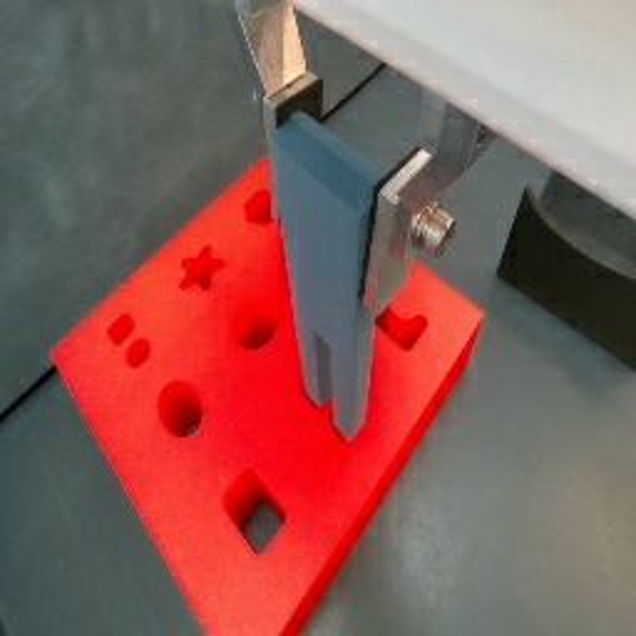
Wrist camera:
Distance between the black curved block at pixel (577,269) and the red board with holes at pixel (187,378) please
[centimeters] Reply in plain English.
~29.4 cm
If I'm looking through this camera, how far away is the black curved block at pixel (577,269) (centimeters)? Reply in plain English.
It's roughly 29.1 cm from the lens.
